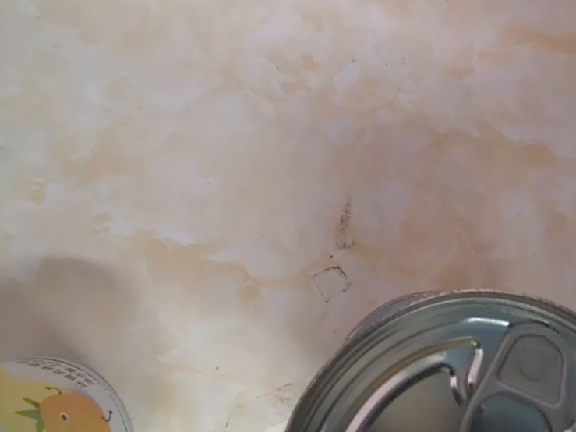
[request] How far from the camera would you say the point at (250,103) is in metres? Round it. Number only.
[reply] 0.23
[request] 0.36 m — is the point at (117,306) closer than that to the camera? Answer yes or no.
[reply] Yes.
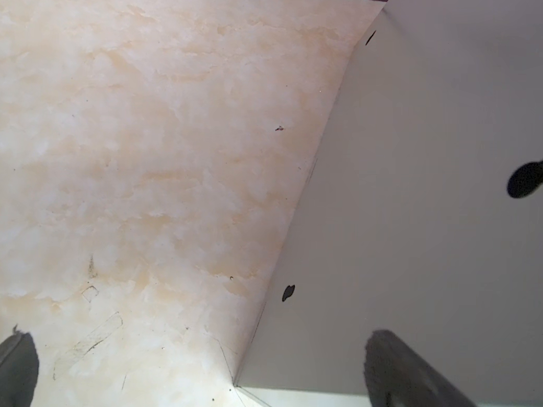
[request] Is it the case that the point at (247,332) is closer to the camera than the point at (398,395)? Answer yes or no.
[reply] No.
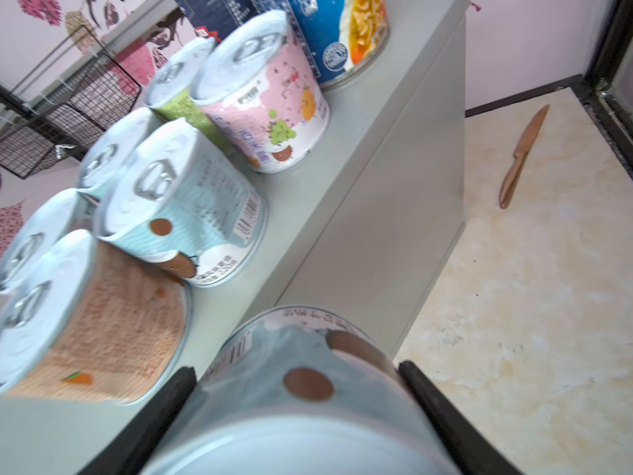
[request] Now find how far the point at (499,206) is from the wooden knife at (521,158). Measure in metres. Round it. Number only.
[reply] 0.10
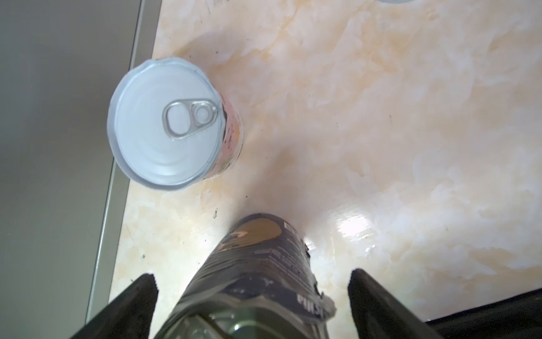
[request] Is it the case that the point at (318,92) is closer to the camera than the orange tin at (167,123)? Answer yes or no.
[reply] No.
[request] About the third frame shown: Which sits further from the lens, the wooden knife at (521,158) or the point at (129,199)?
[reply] wooden knife at (521,158)
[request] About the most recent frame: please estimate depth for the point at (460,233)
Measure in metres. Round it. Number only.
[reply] 0.17
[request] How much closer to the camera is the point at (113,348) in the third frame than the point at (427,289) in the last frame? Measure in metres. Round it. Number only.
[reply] 0.06
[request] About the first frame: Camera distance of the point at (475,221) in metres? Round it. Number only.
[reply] 0.21
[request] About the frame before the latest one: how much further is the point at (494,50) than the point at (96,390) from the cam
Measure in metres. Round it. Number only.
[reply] 0.39
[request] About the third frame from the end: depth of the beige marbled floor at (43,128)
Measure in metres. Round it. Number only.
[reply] 0.35
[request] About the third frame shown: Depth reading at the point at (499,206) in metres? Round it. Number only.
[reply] 0.46
